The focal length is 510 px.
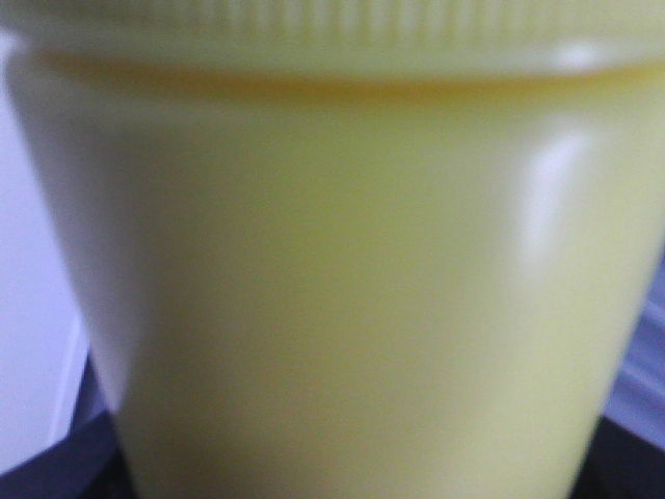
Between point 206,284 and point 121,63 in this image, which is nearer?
point 206,284

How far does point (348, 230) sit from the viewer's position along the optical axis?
0.065 metres

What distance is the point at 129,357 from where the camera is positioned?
0.237 ft

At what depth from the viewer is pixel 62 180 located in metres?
0.113

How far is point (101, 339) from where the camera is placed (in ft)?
0.249

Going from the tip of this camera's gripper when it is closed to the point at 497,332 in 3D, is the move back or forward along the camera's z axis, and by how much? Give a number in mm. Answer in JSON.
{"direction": "back", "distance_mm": 28}

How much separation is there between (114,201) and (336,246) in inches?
1.37

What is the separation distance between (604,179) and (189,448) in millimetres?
173

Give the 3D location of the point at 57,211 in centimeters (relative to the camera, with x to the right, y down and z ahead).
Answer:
(-5.5, -0.5, 10.4)

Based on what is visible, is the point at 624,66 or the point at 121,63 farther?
the point at 624,66

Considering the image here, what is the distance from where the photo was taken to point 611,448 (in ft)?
0.211

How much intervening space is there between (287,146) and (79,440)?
4.8 cm

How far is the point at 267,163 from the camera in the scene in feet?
0.228

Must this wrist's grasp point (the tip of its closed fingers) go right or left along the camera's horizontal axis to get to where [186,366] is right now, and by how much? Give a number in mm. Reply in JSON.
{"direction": "left", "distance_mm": 22}

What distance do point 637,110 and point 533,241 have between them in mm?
120

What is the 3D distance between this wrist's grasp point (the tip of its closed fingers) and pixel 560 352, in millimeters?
50

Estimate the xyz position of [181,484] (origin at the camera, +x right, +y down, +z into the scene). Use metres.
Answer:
(-0.018, 0.030, 0.062)

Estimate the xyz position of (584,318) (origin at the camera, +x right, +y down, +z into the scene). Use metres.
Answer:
(0.074, 0.024, 0.150)

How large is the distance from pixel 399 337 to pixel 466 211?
2.8 cm

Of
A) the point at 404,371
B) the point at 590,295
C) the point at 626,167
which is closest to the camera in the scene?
the point at 404,371

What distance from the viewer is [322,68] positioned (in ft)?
0.282

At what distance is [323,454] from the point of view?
0.211 feet

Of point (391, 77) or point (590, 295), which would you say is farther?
point (590, 295)

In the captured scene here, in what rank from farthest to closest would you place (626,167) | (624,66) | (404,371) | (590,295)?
1. (624,66)
2. (626,167)
3. (590,295)
4. (404,371)

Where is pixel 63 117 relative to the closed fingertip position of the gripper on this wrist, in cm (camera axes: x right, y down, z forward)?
(-6.9, -6.2, 1.2)

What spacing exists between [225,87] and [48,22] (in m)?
0.096

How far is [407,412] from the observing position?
6.7 centimetres
